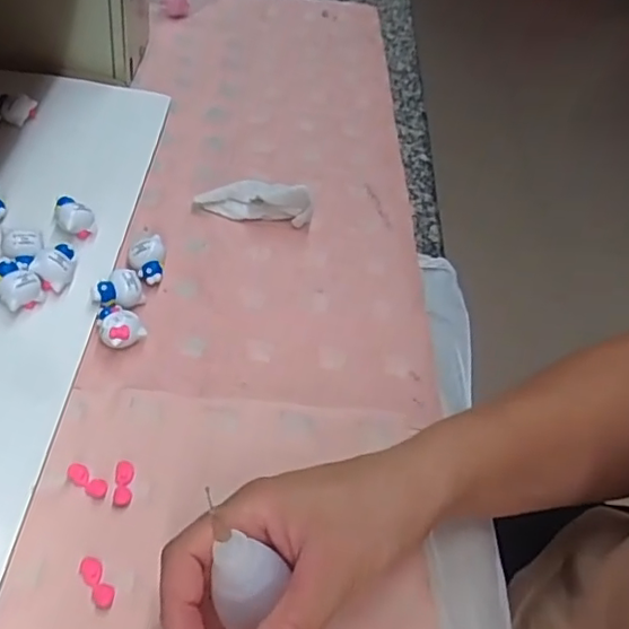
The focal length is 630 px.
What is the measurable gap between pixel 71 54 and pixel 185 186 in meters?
0.18

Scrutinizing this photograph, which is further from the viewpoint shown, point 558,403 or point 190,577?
point 558,403

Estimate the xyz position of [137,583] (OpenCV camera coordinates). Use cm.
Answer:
(-8.7, 12.9, 30.8)

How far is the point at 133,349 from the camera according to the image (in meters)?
0.39

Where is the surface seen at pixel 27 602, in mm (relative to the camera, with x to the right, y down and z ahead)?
(-135, 134, 292)

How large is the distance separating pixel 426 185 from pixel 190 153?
8.05 inches

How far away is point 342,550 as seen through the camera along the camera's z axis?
267 millimetres

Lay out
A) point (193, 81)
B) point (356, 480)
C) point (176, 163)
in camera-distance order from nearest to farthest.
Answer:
point (356, 480), point (176, 163), point (193, 81)

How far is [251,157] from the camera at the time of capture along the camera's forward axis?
533mm

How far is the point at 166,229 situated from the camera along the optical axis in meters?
0.46

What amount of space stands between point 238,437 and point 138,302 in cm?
11.8

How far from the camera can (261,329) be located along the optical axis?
1.366ft

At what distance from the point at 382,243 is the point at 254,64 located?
0.865 feet

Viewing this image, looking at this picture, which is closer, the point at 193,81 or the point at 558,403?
the point at 558,403

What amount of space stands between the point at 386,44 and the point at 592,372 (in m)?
0.48

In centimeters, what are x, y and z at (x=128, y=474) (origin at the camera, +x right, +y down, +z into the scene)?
(-10.2, 8.6, 34.0)

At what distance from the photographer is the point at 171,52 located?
0.62 metres

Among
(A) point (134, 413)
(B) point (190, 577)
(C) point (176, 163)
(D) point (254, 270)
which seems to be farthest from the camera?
(C) point (176, 163)

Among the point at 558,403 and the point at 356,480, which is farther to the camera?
the point at 558,403

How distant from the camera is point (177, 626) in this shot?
0.819 feet

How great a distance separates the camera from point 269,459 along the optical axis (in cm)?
35.7

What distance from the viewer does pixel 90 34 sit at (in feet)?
1.71

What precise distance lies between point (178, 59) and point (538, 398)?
46.9 centimetres
